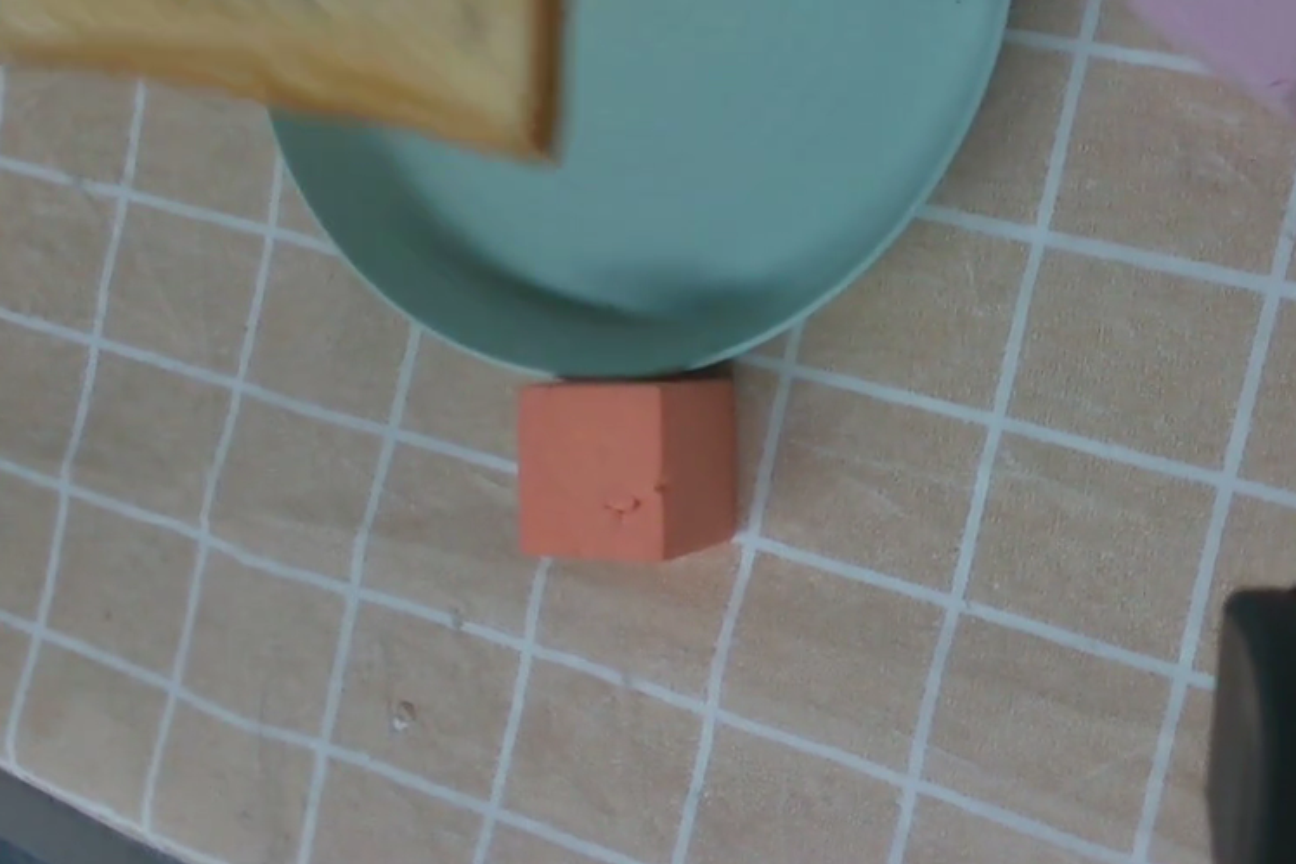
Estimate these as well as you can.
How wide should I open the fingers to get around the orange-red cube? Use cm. 4.8 centimeters
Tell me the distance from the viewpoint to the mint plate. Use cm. 34.2 centimeters
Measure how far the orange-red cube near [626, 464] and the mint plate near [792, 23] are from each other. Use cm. 10.3 centimeters
